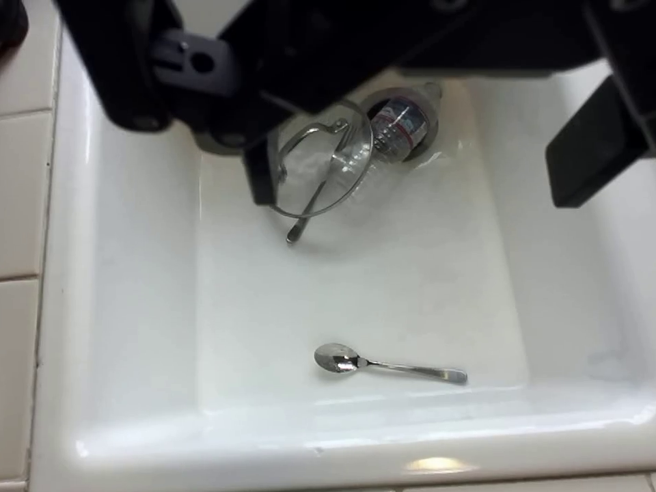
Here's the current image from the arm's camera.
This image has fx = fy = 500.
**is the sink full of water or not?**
Not full

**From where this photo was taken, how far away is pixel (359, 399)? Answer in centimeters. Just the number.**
31.0

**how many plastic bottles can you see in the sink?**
One

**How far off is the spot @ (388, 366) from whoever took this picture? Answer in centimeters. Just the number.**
30.9

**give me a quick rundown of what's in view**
A white sink seen from above, with a metal spoon lying by itself toward the bottom of the view. Farther up there's a round clear lid with a metal rim and handle, another metal utensil partly beneath it, and a clear bottle with a label by the drain. Black gripper parts cover much of the top, and pale tiles show along the edge.

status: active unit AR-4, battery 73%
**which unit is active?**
AR-4

